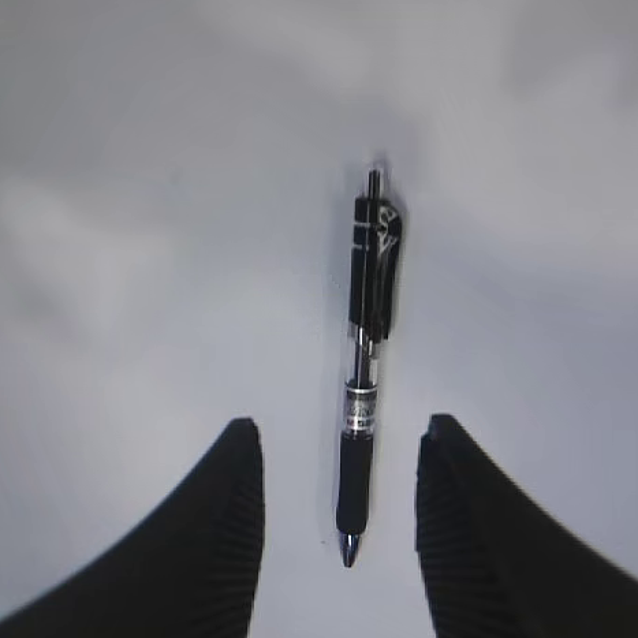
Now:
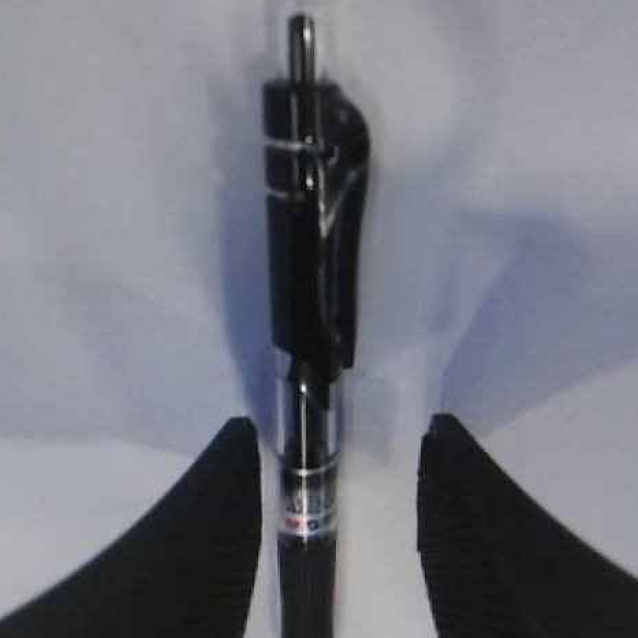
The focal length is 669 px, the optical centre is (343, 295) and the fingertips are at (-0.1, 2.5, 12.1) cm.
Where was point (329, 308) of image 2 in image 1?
[378, 305]
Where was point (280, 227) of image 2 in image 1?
[357, 262]
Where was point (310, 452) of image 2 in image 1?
[362, 380]
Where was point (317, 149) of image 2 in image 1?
[377, 227]
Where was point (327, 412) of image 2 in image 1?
[373, 360]
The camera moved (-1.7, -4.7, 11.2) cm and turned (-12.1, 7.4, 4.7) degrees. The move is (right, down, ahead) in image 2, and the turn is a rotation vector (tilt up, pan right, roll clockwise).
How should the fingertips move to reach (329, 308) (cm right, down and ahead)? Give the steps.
In image 1: (378, 305)
Lens distortion: small
Without the rotation = (378, 305) rotated by (12.1, -7.4, -4.7) degrees = (286, 162)
Parallax in y = 162 - 308 = -146 px
Pixels from centre = 162 - 295 = -133 px
Depth = (focal length * move down - pixels from centre * move ahead) / parallax = (669 * (-4.7) - (-133) * 11.2) / (-146) = (-3144.3 - (-1489.6)) / (-146) = -1654.7 / (-146) = 11.3 cm
Right of the camera = (x - centre x) * depth / focal length = (329 - 343) * 11.3 / 669 = -0.2 cm
Down from the camera = (y - centre y) * depth / focal length = (308 - 295) * 11.3 / 669 = 0.2 cm
Offset = (right, down, depth) - fingertips = (-0.2, 0.2, 11.3) - (-0.1, 2.5, 12.1) = (-0.1, -2.3, -0.8) cm
Would the fingertips close on that exact spot? no
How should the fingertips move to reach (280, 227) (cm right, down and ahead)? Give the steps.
In image 1: (357, 262)
Lens distortion: small
Without the rotation = (357, 262) rotated by (12.1, -7.4, -4.7) degrees = (260, 119)
Parallax in y = 119 - 227 = -108 px
Pixels from centre = 119 - 295 = -176 px
Depth = (focal length * move down - pixels from centre * move ahead) / parallax = (669 * (-4.7) - (-176) * 11.2) / (-108) = (-3144.3 - (-1971.2)) / (-108) = -1173.1 / (-108) = 10.9 cm
Right of the camera = (x - centre x) * depth / focal length = (280 - 343) * 10.9 / 669 = -1.0 cm
Down from the camera = (y - centre y) * depth / focal length = (227 - 295) * 10.9 / 669 = -1.1 cm
Offset = (right, down, depth) - fingertips = (-1.0, -1.1, 10.9) - (-0.1, 2.5, 12.1) = (-0.9, -3.6, -1.2) cm
Would the fingertips close on that exact spot? no
